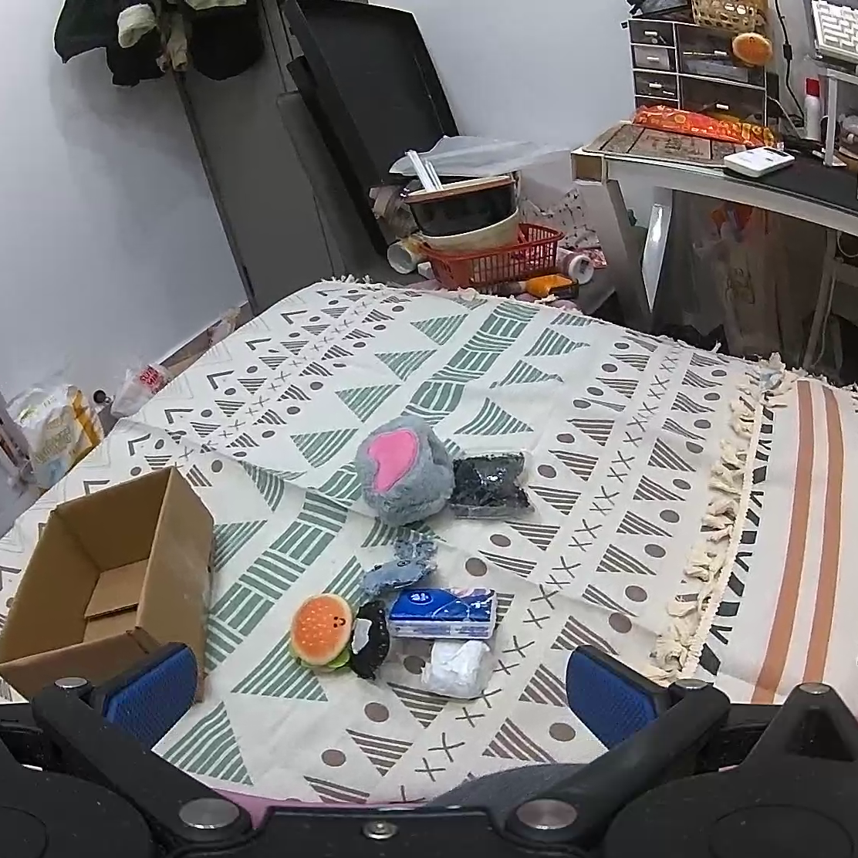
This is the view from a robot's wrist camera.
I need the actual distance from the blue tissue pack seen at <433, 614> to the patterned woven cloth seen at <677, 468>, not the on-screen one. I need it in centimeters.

28.2 cm

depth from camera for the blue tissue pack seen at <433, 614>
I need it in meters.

0.387 m

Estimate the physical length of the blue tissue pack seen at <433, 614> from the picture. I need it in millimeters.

72 mm

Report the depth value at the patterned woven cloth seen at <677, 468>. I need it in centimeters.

48.6 cm

